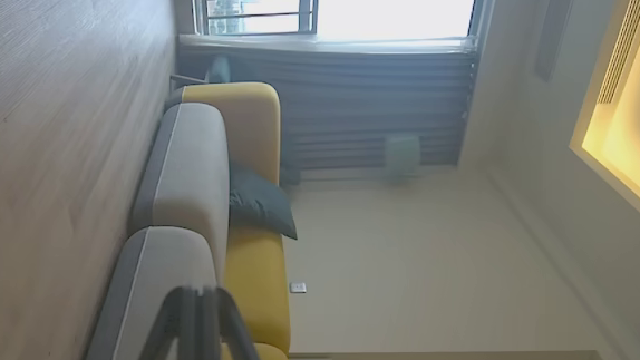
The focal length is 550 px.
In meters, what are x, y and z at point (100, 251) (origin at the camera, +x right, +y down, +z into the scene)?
(-0.707, 0.226, 1.655)

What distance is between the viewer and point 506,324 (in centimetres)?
304.9

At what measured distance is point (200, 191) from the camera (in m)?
2.145

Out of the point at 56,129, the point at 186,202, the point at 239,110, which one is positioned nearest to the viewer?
the point at 56,129

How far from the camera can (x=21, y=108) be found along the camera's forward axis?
1.107m

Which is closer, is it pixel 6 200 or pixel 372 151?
pixel 6 200

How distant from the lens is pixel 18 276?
3.410 feet

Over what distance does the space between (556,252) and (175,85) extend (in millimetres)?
2558

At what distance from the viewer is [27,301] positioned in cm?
107.6

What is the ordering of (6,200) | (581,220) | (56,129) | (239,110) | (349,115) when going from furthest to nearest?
(349,115)
(581,220)
(239,110)
(56,129)
(6,200)

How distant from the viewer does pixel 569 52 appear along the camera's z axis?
12.652 ft

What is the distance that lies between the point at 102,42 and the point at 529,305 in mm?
2620

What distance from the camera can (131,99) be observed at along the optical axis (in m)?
2.155

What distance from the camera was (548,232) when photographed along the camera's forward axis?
149.05 inches

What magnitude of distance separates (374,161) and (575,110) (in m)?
1.332

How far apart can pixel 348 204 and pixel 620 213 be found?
155.1 centimetres

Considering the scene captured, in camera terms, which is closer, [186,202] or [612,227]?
[186,202]

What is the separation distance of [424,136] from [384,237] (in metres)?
1.082

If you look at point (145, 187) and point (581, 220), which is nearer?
point (145, 187)

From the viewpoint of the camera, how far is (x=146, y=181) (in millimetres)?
2195

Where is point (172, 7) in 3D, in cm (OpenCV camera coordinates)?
(-93.7, -109.1, 342.6)

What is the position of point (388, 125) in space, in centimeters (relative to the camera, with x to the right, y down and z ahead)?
(47.5, -39.7, 425.7)

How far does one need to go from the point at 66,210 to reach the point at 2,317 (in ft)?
1.471
